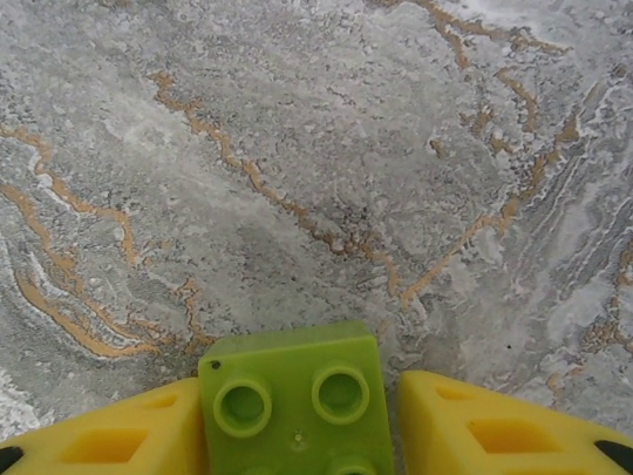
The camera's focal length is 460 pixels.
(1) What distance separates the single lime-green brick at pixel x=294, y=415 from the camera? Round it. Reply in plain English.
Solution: Looks like 8 centimeters.
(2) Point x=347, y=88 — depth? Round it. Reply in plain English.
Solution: Around 10 centimeters.
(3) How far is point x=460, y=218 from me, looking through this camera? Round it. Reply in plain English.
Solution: The depth is 10 centimeters.
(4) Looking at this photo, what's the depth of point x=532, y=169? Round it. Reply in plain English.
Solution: It's roughly 10 centimeters from the lens.
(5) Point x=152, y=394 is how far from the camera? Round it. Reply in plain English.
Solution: It's about 8 centimeters away.
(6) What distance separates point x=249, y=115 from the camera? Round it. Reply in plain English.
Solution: It's about 10 centimeters away.
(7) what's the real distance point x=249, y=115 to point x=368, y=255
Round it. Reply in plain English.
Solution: About 4 centimeters.
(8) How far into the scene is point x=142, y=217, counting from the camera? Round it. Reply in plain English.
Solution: Close to 10 centimeters.
